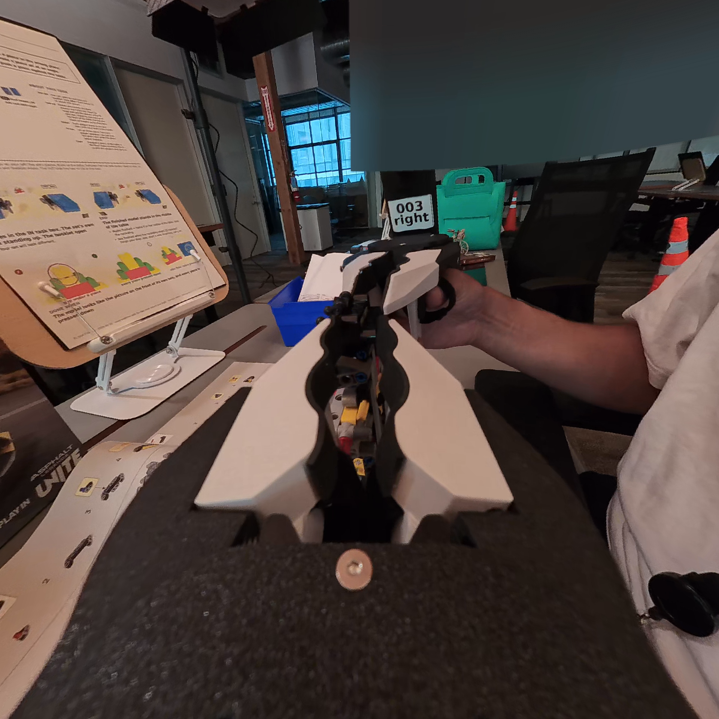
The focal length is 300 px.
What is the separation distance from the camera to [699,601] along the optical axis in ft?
0.610

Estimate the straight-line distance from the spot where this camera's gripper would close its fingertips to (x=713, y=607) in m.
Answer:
0.269

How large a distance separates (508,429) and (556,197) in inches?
58.58

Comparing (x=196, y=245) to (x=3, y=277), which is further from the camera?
(x=196, y=245)

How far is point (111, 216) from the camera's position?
1.516ft

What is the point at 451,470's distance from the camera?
70 mm

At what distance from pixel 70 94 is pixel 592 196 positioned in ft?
4.603

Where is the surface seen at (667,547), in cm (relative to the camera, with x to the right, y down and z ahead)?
(23.1, 14.1, 22.6)

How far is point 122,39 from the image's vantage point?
133.21 inches

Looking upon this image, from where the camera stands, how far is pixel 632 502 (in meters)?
0.265

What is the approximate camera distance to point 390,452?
0.246 feet

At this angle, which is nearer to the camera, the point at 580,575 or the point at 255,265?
the point at 580,575

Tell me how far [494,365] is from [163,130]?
213.30 inches

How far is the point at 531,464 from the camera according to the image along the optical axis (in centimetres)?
7.2

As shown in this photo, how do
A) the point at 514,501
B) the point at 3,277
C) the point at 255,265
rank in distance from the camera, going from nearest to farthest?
the point at 514,501 < the point at 3,277 < the point at 255,265

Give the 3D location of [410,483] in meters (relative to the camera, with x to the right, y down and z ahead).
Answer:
(0.012, 0.028, 0.069)

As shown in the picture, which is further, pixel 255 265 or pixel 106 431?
pixel 255 265

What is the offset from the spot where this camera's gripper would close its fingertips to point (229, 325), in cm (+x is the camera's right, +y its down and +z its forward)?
(-34.3, -7.6, 64.2)

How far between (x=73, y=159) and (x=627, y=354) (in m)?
0.777

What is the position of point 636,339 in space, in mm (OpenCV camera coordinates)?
(309, -23, 337)

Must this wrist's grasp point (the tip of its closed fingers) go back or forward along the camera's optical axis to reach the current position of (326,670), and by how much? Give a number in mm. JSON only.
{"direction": "back", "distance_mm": 113}

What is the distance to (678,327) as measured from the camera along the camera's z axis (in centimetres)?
29.2

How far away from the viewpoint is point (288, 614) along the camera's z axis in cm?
4.5

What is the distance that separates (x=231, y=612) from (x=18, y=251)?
1.761 ft

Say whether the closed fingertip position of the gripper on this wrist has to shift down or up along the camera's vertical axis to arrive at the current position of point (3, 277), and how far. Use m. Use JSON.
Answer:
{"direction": "up", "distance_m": 0.081}

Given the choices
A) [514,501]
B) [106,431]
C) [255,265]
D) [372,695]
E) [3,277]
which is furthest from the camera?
[255,265]

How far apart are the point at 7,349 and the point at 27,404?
0.199ft
